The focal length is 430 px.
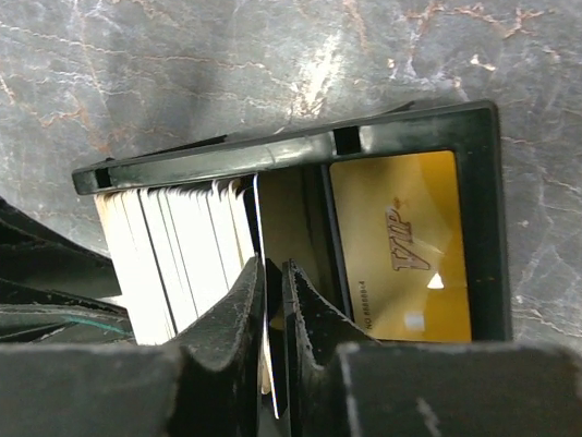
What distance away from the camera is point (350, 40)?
0.582 feet

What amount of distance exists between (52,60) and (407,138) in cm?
23.5

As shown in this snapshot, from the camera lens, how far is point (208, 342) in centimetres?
7.8

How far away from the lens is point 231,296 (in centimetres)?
10.6

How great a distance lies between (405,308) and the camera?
189 mm

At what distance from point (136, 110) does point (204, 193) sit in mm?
102

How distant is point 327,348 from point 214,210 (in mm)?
96

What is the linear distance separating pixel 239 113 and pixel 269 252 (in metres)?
0.084

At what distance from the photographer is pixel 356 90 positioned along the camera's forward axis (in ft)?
0.599

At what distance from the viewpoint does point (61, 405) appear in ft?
0.102

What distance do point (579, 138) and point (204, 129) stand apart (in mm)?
163

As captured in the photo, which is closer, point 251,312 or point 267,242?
point 251,312

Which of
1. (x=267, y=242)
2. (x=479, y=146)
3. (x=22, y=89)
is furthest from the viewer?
(x=22, y=89)

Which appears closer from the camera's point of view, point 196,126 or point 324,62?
point 324,62

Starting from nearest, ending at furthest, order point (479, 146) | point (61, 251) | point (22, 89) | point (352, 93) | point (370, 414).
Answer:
point (370, 414)
point (479, 146)
point (352, 93)
point (61, 251)
point (22, 89)

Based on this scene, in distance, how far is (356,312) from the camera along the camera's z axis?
0.652 feet

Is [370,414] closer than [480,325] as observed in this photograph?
Yes

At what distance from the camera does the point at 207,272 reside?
0.172m

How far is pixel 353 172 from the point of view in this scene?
0.582 feet

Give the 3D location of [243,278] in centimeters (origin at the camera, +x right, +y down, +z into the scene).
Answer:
(-1.4, 1.7, 12.2)

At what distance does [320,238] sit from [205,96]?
94mm

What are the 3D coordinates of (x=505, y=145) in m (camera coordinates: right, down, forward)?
(0.083, -0.028, 0.167)

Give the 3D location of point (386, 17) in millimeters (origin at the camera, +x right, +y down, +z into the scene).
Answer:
(38, -80, 170)
